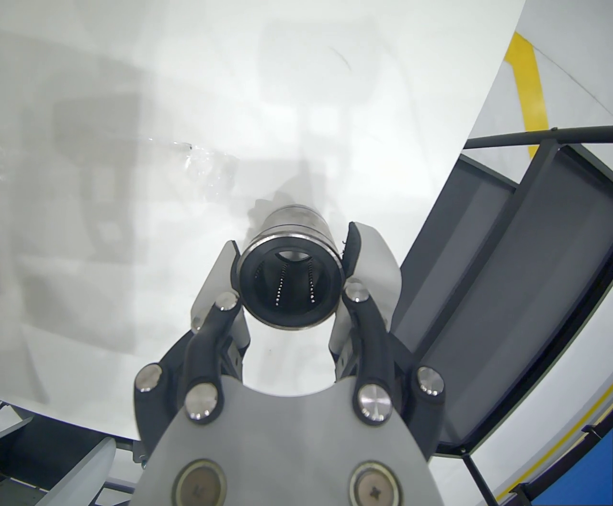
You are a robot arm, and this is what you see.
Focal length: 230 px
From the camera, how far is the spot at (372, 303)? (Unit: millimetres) Around 84mm.
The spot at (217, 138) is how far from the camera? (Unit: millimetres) I'd estimate 144mm.
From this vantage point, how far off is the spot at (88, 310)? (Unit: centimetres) About 19cm.
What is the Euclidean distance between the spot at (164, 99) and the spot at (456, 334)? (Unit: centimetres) Around 62cm, point to point.
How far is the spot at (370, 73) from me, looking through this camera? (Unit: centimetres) Looks like 13cm.
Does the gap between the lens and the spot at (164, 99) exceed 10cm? Yes.
